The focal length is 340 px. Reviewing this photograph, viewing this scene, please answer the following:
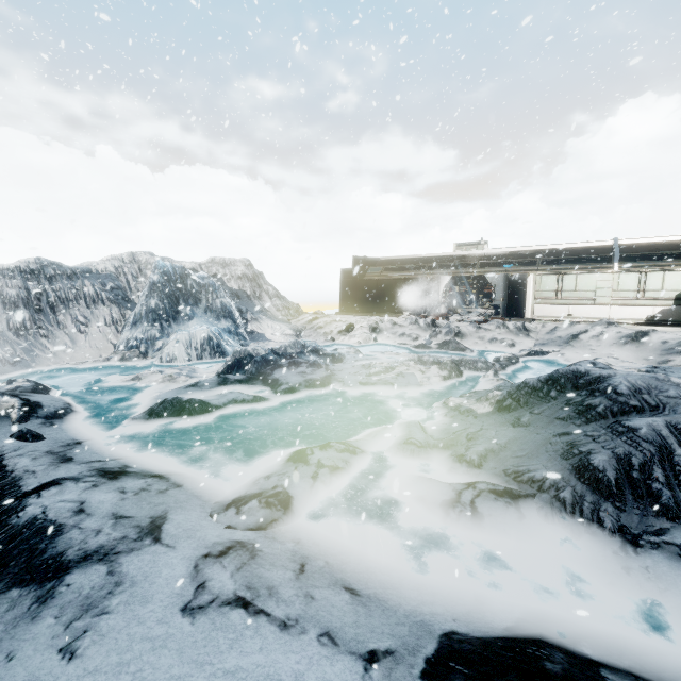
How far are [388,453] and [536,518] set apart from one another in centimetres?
278

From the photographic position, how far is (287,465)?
21.1 feet

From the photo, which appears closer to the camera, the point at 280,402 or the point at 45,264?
the point at 280,402

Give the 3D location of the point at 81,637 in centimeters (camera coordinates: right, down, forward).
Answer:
(-234, 269, 308)

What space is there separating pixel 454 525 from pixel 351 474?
2026 millimetres

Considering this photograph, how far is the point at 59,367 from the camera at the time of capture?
1534cm

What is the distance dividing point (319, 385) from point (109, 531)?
7.41 meters

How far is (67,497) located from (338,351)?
12.0 meters

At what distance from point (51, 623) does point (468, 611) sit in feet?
13.6

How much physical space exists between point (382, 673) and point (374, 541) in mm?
2044

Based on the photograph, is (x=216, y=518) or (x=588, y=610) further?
(x=216, y=518)

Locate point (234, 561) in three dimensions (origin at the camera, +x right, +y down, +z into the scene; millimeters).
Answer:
(-1241, 2589, 3992)

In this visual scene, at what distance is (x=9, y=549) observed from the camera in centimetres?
416

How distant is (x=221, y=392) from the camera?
11328 mm

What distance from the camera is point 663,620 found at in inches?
143

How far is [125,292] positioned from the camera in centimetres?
2161

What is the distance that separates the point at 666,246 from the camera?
61.2ft

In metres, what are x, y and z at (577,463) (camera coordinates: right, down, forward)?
(3.85, 2.00, 5.54)

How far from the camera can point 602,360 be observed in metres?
13.9

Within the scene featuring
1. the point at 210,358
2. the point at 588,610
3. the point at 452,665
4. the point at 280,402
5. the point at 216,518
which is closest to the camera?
the point at 452,665

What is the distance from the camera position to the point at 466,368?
13172 mm

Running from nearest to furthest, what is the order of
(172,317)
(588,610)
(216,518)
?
(588,610)
(216,518)
(172,317)

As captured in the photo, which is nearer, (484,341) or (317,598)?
(317,598)
